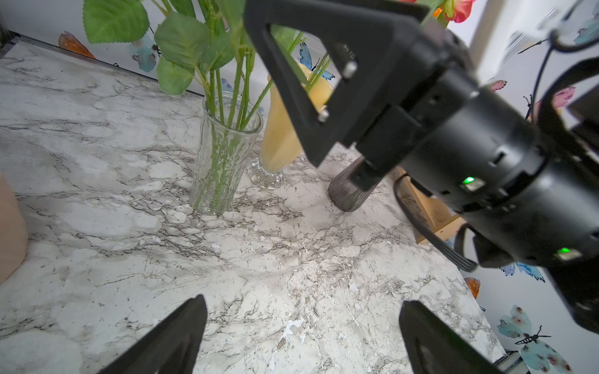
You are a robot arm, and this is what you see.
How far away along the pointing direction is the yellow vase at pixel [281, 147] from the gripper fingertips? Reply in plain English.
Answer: The axial distance from the jaws to the yellow vase at pixel [281, 147] is 31.7 cm.
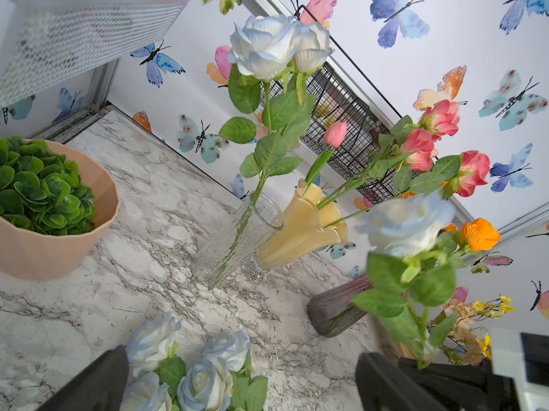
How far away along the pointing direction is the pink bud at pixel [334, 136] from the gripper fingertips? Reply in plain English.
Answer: The axial distance from the jaws to the pink bud at pixel [334, 136] is 41.1 cm.
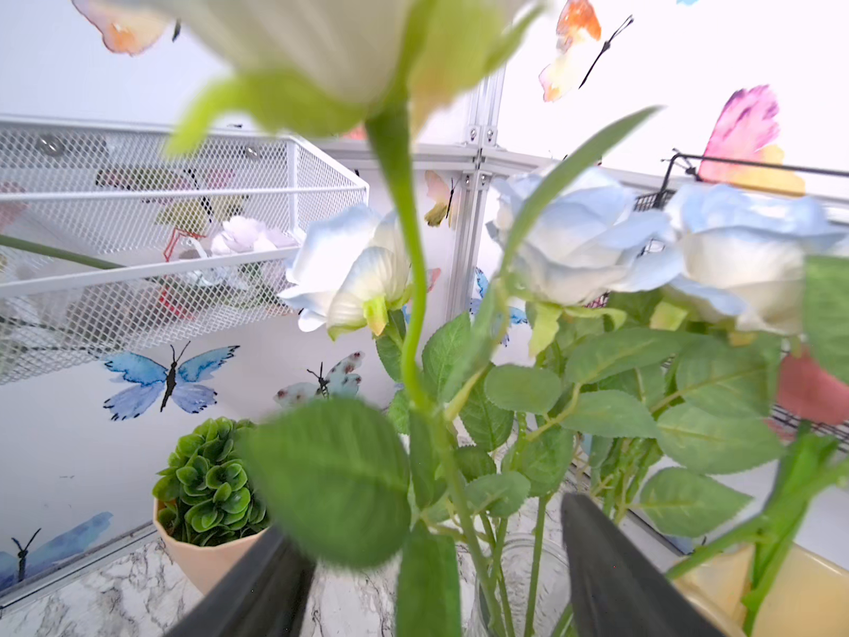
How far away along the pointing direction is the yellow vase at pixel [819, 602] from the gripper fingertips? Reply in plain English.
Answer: The axial distance from the jaws to the yellow vase at pixel [819, 602] is 5.5 cm.
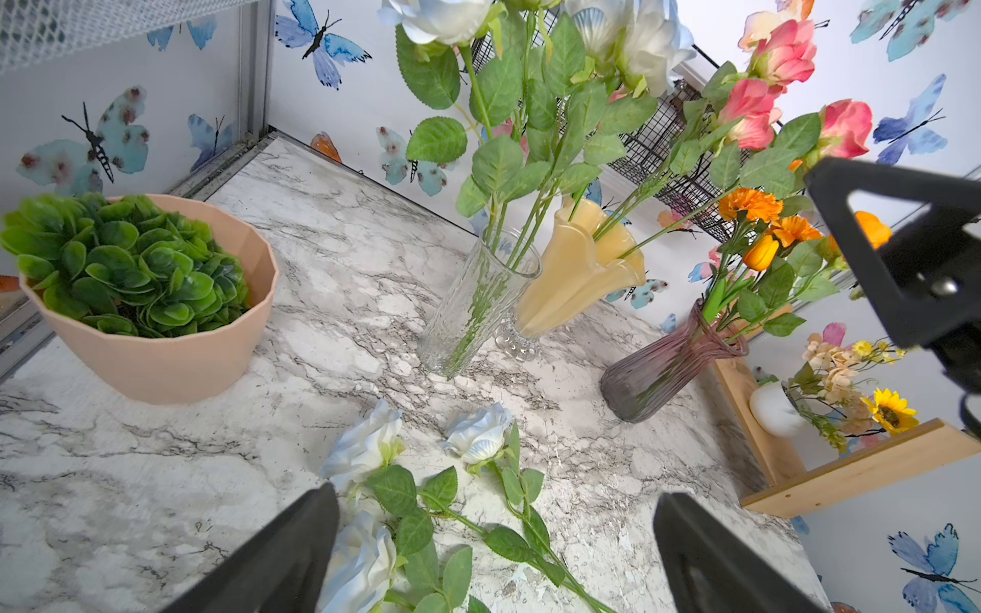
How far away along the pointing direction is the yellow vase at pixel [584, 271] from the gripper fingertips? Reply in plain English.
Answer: The axial distance from the jaws to the yellow vase at pixel [584, 271] is 32.3 cm.
